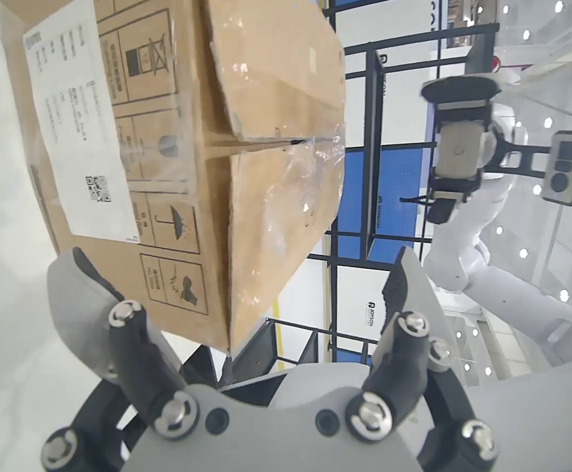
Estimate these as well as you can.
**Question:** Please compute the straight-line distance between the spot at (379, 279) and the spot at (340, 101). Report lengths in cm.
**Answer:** Approximately 326.0 cm.

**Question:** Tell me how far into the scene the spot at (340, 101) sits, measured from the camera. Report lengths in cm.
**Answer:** 33.7 cm.

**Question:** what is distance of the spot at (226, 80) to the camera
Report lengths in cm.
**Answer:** Roughly 11.1 cm from the viewpoint.

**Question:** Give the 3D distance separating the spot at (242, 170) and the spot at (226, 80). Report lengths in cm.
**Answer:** Best guess: 3.9 cm.

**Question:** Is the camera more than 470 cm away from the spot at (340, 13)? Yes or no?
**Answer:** no

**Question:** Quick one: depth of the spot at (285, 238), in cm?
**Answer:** I'd say 20.6 cm.

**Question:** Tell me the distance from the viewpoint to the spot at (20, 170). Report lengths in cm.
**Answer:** I'd estimate 16.2 cm.

